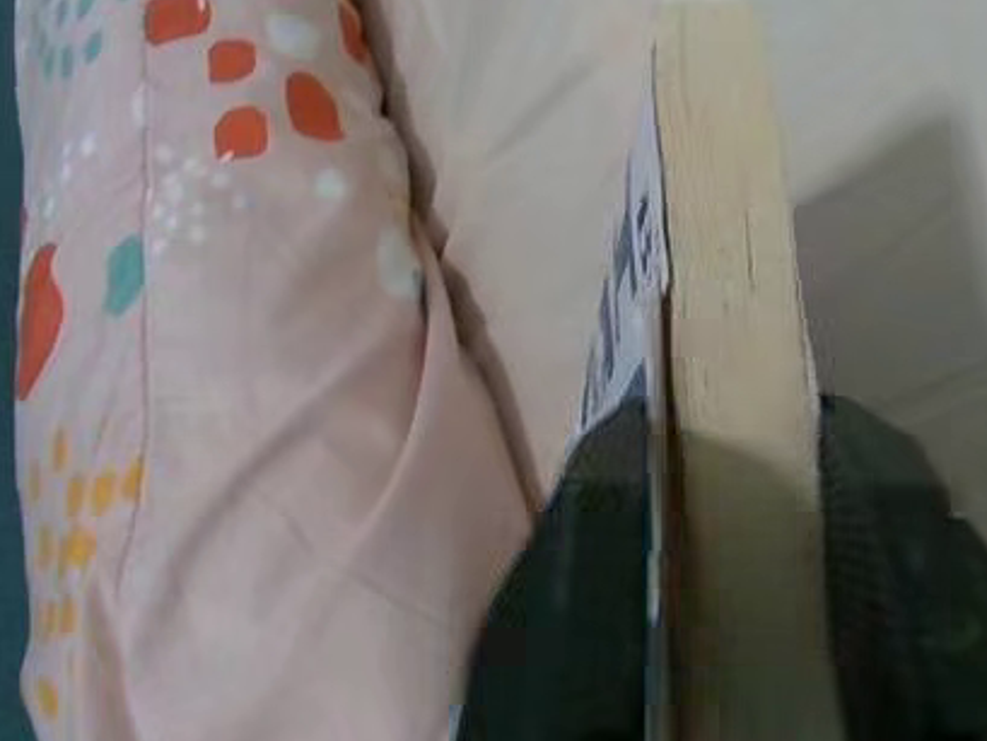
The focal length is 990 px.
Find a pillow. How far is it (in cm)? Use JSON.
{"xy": [281, 517], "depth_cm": 29.7}
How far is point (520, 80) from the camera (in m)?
0.350
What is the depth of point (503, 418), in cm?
36.7
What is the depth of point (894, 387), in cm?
21.8
